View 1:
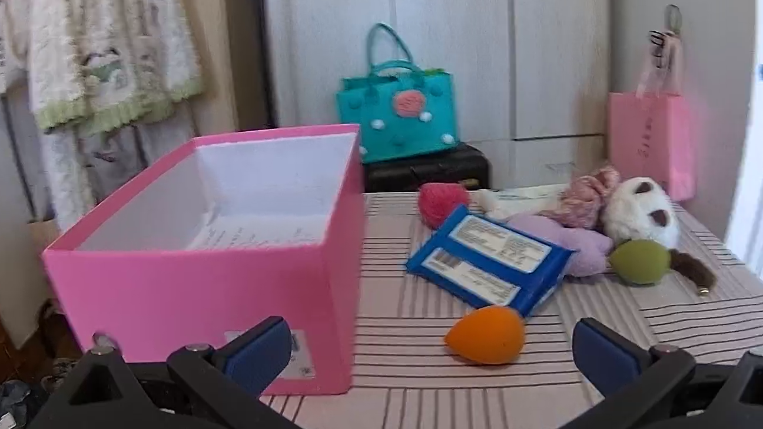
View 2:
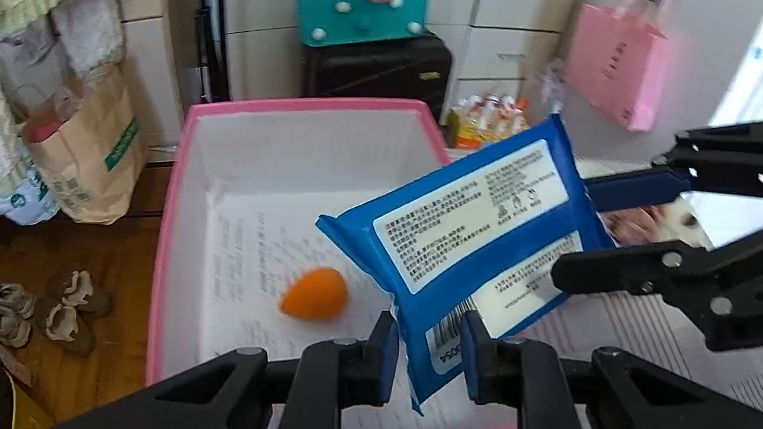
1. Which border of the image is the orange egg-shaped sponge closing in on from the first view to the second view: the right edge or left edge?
Left edge
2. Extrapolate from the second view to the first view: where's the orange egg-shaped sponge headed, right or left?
Right
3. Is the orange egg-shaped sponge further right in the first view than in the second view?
Yes
